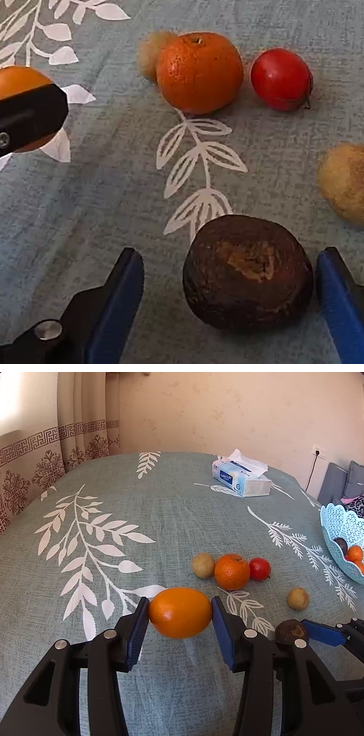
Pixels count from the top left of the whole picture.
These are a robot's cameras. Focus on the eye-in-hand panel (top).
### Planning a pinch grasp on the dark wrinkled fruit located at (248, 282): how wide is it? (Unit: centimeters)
4.0 cm

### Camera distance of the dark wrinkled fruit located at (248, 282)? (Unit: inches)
4.2 in

